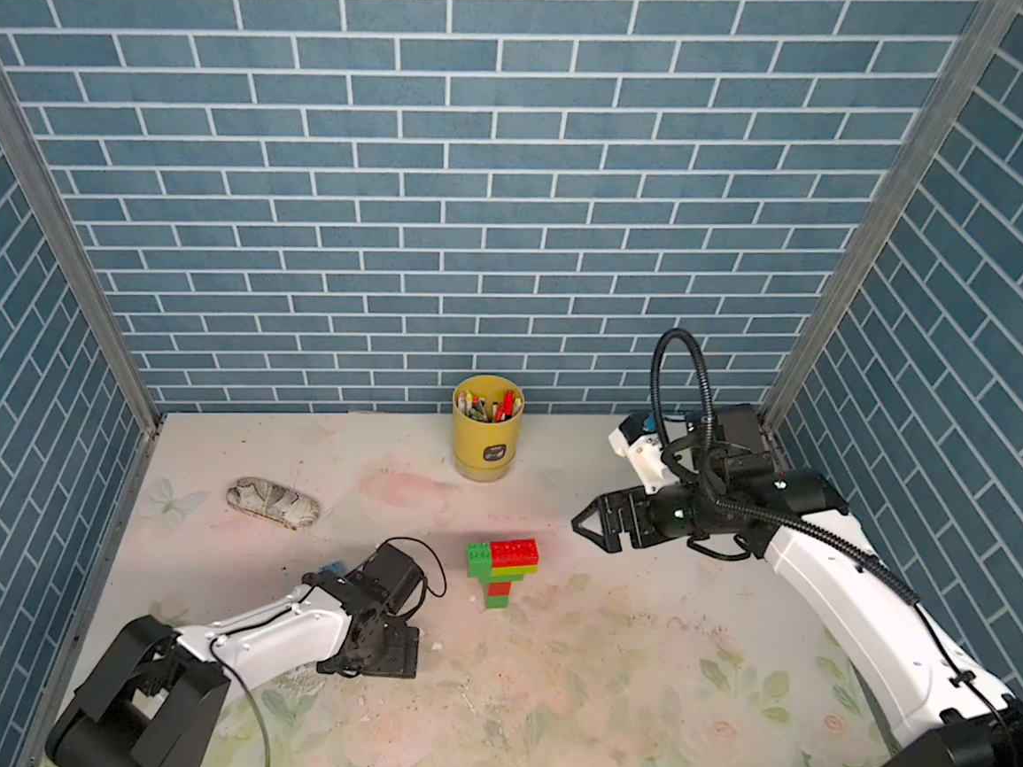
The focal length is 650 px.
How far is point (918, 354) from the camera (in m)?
0.899
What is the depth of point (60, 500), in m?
0.991
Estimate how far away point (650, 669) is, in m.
0.927
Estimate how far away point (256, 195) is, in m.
0.938
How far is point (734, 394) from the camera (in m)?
1.240
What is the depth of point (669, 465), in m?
0.696
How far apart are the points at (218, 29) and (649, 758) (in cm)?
105.3
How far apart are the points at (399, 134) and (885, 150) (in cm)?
66.7
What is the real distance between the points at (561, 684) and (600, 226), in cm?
67.0
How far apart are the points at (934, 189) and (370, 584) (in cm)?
91.4
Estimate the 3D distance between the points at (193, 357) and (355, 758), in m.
0.738
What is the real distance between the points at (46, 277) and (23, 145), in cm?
17.8
